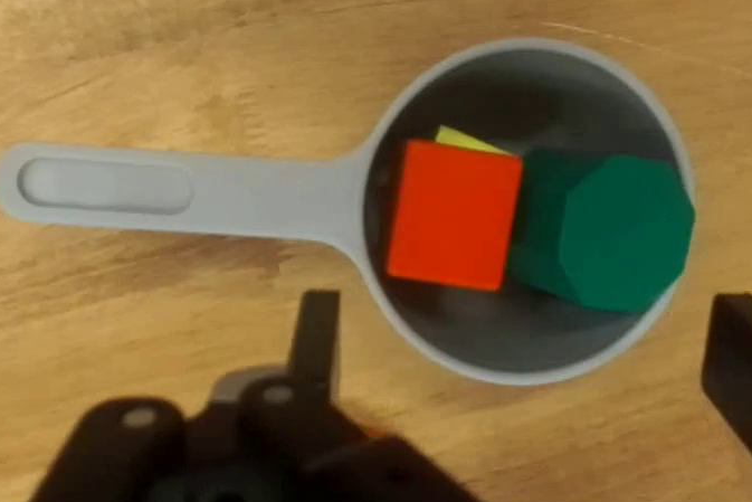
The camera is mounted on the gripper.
If a pan meant to centre the gray cup went the wrong way, which edge of the view would the gray cup drift toward, left or right?
right

After the green block at column 605, row 218 and the yellow block at column 450, row 138 trade places, the yellow block at column 450, row 138 ends up on which side of where it started in the image, left or right?
right

Suppose a toss meant for the red-orange cube at column 450, row 229 hit the green block at column 605, row 218 instead. Did it go wide to the right or left of the target, as seen by the camera?
right

Cropping slivers off the image's lower edge, which object is lost sooner, the red-orange cube at column 450, row 229 or the gray cup?
the red-orange cube

